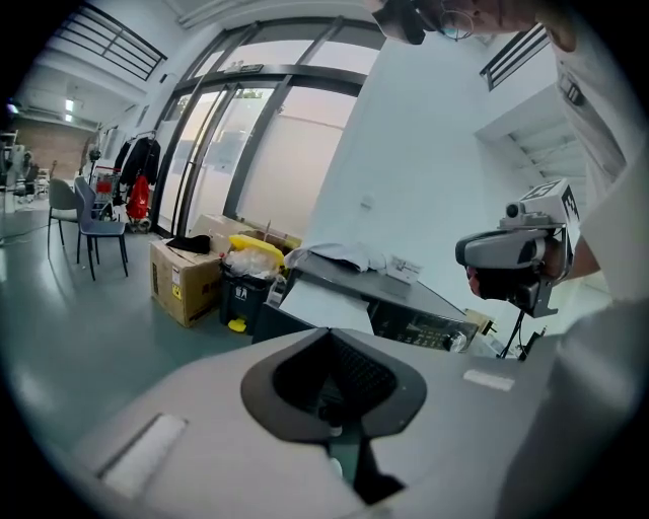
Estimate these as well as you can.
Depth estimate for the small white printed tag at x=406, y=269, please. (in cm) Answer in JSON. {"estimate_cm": 56.9}
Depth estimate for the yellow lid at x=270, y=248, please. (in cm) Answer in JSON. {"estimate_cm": 89.3}
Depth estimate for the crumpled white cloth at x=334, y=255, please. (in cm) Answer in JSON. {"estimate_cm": 49.4}
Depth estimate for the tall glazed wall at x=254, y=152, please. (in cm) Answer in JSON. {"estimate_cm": 135.1}
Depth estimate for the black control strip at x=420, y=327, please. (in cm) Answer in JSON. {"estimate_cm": 31.2}
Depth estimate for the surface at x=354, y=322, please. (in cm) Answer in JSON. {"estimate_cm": 27.3}
